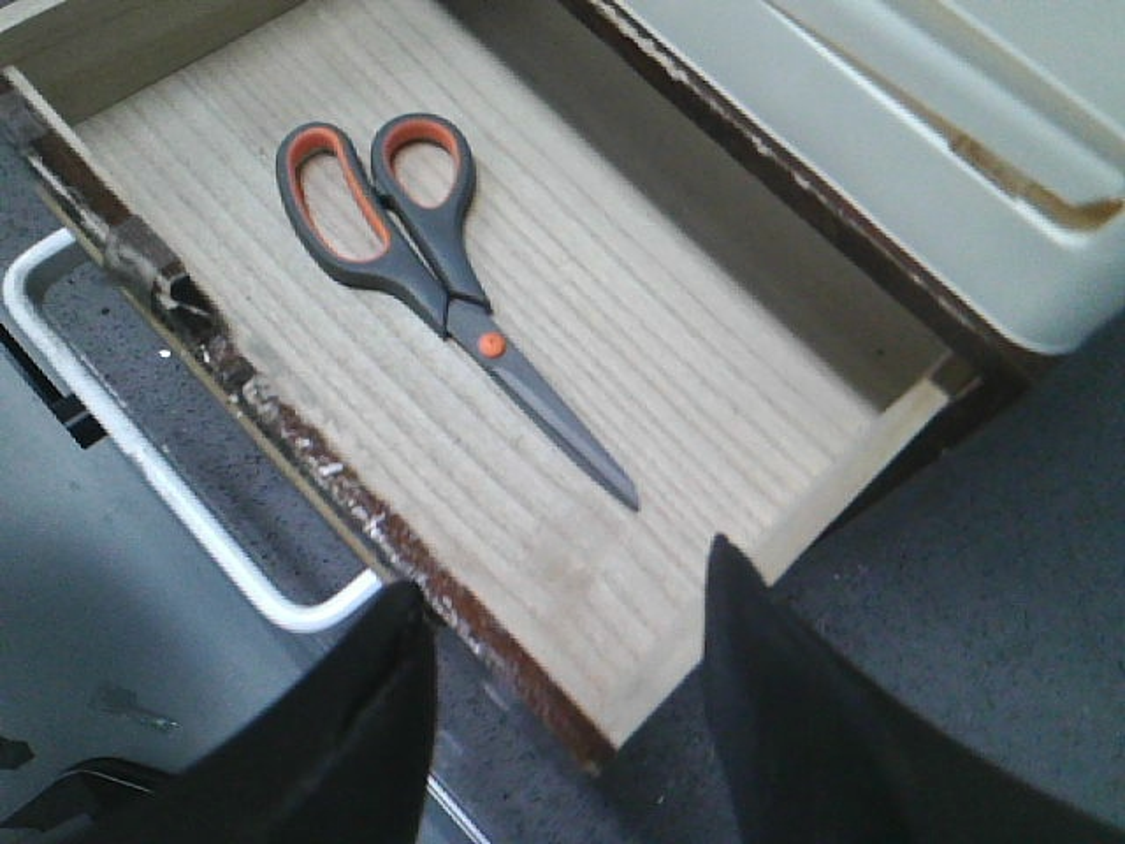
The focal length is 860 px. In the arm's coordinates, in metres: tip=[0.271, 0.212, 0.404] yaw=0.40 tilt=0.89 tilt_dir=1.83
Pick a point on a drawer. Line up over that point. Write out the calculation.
Drawer: pixel (744, 370)
Spot straight below the gripper: (470, 815)
Offset right in the picture ≈ 0.094 m
Offset up in the picture ≈ 0.145 m
Picture right, in the arm's axes = (cos(yaw), sin(yaw)) = (cos(0.40), sin(0.40)) = (0.921, 0.389)
Picture up, in the arm's axes = (-sin(yaw), cos(yaw)) = (-0.389, 0.921)
Move = offset right × picture right + offset up × picture up = 0.094 × (0.921, 0.389) + 0.145 × (-0.389, 0.921) = (0.030, 0.170) m
Goal = tip + move = (0.271, 0.212) + (0.030, 0.170) = (0.301, 0.382) m
Length of the move = √(0.030² + 0.170²) = 0.173 m
Lined up before moving (within 0.02 m)? 0.173 ≥ 0.02, so no
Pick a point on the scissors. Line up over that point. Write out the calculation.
Scissors: pixel (431, 280)
Spot straight below the gripper: (470, 815)
Offset right in the picture ≈ -0.028 m
Offset up in the picture ≈ 0.173 m
Picture right, in the arm's axes = (cos(yaw), sin(yaw)) = (cos(0.40), sin(0.40)) = (0.921, 0.389)
Picture up, in the arm's axes = (-sin(yaw), cos(yaw)) = (-0.389, 0.921)
Move = offset right × picture right + offset up × picture up = -0.028 × (0.921, 0.389) + 0.173 × (-0.389, 0.921) = (-0.093, 0.148) m
Goal = tip + move = (0.271, 0.212) + (-0.093, 0.148) = (0.178, 0.360) m
Length of the move = √((-0.093)² + 0.148²) = 0.175 m
Lined up before moving (within 0.02 m)? 0.175 ≥ 0.02, so no
